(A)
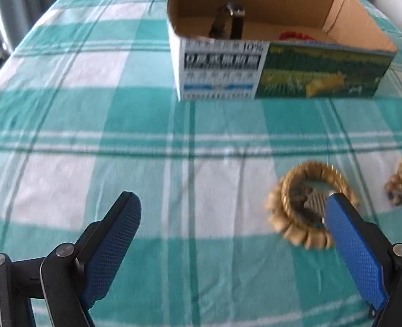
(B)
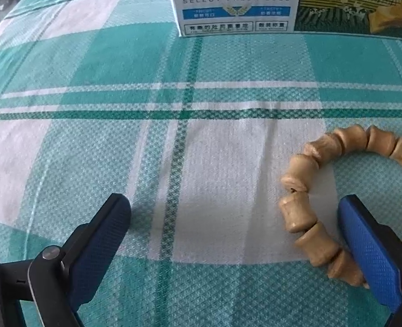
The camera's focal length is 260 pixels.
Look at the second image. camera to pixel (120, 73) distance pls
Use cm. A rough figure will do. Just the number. 17
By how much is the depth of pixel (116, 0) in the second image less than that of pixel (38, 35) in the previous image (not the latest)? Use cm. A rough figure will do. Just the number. 13
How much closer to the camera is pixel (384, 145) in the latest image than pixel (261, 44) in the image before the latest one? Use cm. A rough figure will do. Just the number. 12
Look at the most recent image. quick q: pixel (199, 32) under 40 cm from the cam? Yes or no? Yes
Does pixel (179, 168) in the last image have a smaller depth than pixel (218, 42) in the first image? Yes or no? Yes
